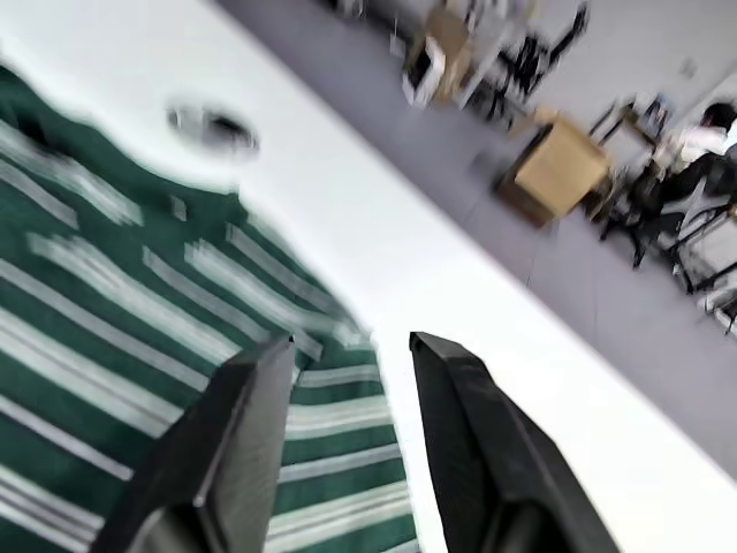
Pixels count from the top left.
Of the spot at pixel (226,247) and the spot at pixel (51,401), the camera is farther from the spot at pixel (226,247).
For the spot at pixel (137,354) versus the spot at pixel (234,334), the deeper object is the spot at pixel (234,334).
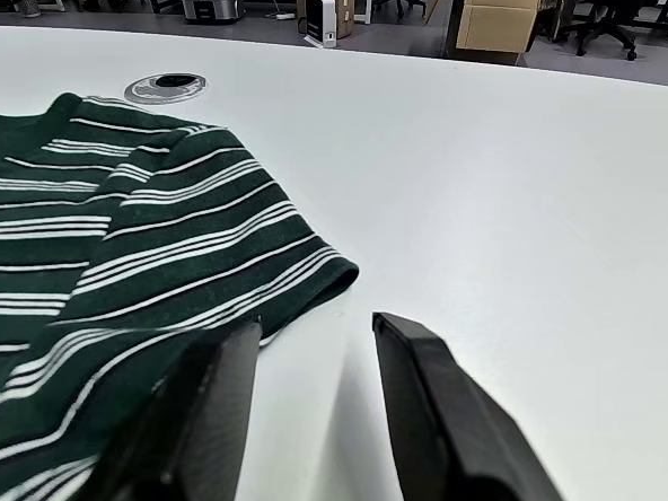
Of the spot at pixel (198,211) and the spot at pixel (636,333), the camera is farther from the spot at pixel (198,211).
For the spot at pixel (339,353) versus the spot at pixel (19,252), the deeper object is the spot at pixel (19,252).
